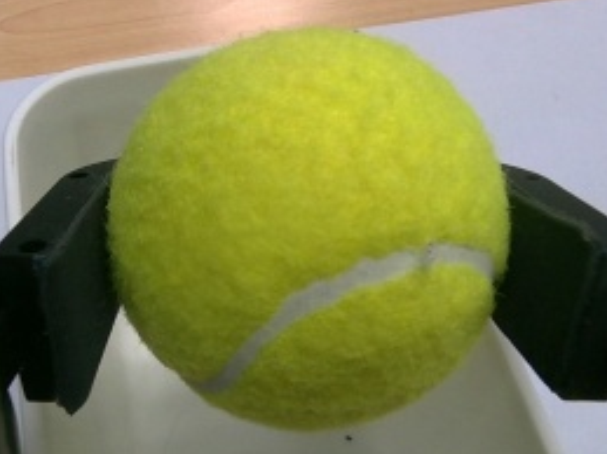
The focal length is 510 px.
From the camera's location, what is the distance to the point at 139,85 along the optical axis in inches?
5.45

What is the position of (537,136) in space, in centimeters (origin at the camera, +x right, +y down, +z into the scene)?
(11.4, -4.4, 25.9)

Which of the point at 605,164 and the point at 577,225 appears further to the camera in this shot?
the point at 605,164

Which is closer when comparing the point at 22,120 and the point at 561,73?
the point at 22,120

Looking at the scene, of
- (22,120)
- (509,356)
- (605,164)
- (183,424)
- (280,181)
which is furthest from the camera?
(605,164)

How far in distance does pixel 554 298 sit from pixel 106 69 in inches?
4.62

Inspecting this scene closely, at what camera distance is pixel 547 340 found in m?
0.088

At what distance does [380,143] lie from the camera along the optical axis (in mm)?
72

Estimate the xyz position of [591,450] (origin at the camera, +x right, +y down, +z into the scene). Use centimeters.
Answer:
(10.4, 8.2, 19.0)

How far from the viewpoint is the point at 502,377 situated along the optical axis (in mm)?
104

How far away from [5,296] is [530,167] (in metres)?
0.237

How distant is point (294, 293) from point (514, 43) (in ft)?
0.888

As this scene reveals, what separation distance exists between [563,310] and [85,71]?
0.401 ft

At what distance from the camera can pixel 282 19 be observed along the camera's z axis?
0.311 metres

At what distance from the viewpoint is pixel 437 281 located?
0.075 m

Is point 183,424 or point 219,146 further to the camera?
point 183,424

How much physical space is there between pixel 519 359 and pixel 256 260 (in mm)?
57

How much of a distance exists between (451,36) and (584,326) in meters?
0.242

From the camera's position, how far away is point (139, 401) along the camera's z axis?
0.598 feet

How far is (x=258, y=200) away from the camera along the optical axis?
70 millimetres

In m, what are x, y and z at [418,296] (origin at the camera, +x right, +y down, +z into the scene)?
(0.016, 0.010, 0.074)

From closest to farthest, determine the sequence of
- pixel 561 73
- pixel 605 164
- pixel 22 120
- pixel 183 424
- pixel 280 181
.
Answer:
pixel 280 181 < pixel 22 120 < pixel 183 424 < pixel 605 164 < pixel 561 73

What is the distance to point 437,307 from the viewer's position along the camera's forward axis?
75 millimetres
